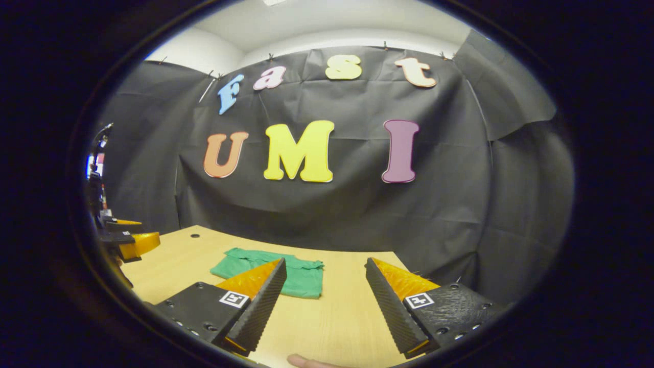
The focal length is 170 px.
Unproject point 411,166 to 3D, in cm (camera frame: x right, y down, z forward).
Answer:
(34.6, -10.3, 61.8)

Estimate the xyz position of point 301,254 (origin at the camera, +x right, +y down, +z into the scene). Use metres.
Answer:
(-0.116, 0.320, 0.636)

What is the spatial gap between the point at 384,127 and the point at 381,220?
46.0cm

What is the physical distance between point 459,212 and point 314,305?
0.680 meters

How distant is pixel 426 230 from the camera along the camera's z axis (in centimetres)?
59.7

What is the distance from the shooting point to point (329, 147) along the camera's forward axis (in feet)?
2.252

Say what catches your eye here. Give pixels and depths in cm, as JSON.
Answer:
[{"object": "shirt", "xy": [299, 276], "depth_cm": 46.5}]

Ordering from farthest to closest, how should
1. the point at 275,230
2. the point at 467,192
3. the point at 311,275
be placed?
the point at 275,230
the point at 467,192
the point at 311,275

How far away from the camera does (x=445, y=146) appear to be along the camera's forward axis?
0.573 metres

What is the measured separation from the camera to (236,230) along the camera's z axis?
77.2 cm

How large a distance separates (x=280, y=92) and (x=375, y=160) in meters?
0.658

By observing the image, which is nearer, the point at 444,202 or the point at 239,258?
the point at 239,258

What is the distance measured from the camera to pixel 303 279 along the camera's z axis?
0.448 m

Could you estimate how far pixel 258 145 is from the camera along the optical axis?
75.2 cm

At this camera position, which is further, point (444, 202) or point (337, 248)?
point (337, 248)

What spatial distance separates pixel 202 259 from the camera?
0.426 meters

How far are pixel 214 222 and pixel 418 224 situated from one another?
43.14 inches

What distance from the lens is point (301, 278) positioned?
17.83 inches
